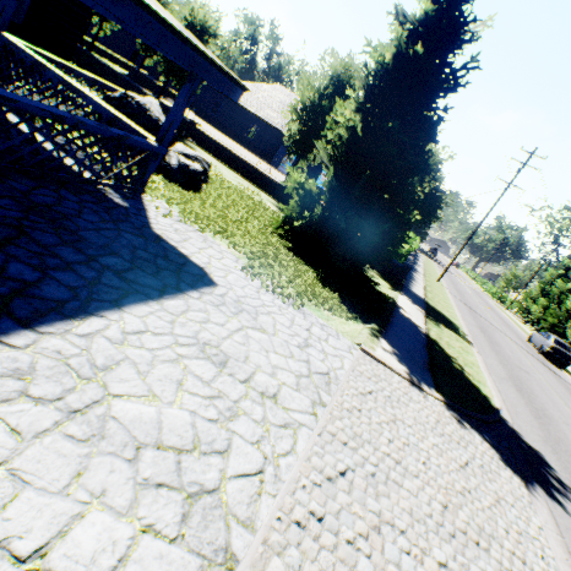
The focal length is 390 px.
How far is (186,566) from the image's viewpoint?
2.57 metres

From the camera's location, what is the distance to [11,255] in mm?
4224

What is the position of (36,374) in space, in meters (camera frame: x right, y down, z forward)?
(-1.86, 0.65, 3.17)

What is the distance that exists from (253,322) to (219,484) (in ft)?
9.59

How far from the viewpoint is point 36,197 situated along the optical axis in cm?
558

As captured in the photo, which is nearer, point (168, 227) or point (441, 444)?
point (441, 444)

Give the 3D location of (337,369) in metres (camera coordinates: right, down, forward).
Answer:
(0.83, 1.29, 6.19)

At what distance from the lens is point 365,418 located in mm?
5298

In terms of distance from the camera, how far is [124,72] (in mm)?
35214

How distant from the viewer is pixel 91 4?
863 cm

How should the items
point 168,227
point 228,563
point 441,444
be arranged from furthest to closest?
point 168,227
point 441,444
point 228,563

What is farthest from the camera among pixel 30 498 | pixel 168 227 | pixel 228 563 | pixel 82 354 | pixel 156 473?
pixel 168 227

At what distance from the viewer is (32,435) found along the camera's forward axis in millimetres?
2756

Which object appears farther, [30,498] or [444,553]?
[444,553]

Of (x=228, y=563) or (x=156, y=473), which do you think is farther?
(x=156, y=473)

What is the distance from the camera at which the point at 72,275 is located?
14.8 feet

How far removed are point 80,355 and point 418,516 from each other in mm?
3611

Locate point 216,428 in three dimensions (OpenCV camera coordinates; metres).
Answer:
(-0.61, 1.27, 3.70)

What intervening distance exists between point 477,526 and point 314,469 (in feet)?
7.15

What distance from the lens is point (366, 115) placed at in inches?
473

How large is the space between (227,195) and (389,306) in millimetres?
6366

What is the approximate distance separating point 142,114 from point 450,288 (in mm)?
29378

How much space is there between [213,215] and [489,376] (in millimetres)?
9466
